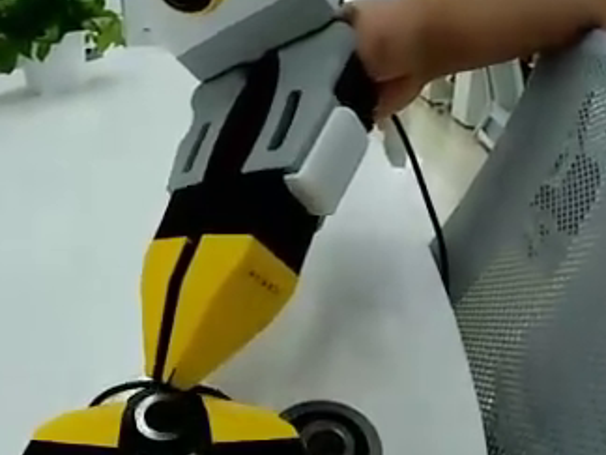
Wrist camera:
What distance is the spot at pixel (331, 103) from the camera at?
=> About 122 millimeters
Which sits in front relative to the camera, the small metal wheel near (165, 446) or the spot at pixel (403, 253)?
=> The small metal wheel near (165, 446)
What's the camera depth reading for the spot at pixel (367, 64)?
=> About 163 millimeters
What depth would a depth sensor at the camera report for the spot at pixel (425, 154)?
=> About 3012 millimeters
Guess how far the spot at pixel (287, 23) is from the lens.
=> About 135 millimeters
